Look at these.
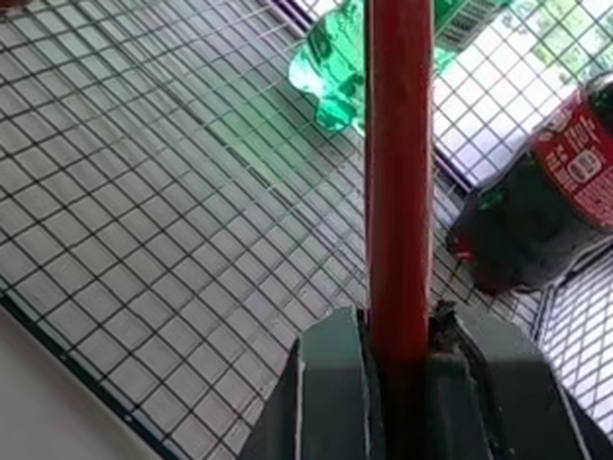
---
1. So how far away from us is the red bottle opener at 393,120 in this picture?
Maybe 7.7 cm.
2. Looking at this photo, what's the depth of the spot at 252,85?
Looks like 36.4 cm.
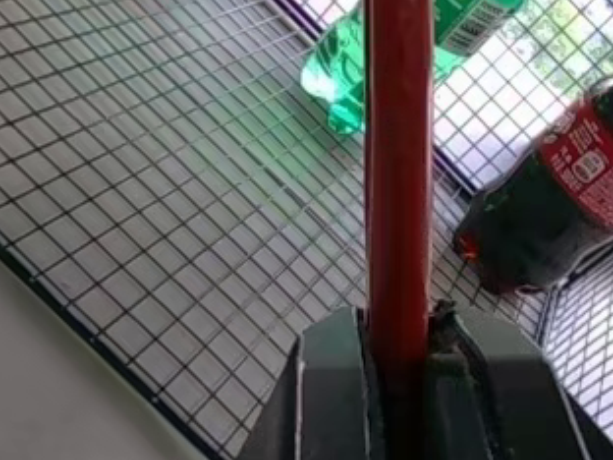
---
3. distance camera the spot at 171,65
34.2 cm or so.
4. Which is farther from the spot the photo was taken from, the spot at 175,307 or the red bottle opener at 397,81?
The spot at 175,307 is farther.
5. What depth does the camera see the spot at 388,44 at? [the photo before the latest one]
Depth: 7.7 cm.
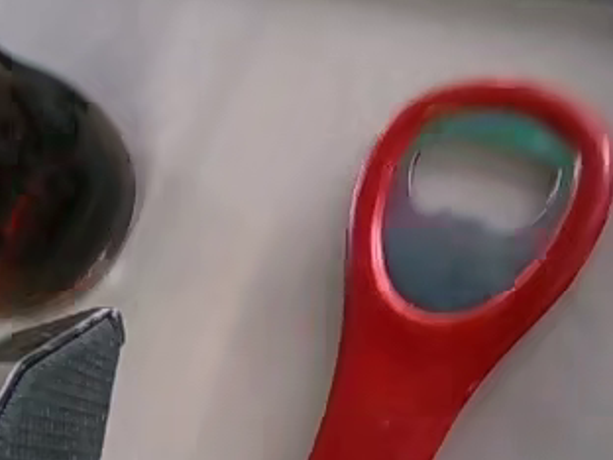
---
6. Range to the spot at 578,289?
It's about 12.6 cm away.
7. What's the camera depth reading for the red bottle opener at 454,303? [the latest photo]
I'd say 13.3 cm.
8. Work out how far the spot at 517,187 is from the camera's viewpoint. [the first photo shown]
Estimated at 35.2 cm.
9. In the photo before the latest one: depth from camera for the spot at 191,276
It's about 26.6 cm away.
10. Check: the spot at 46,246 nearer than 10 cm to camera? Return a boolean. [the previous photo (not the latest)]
false
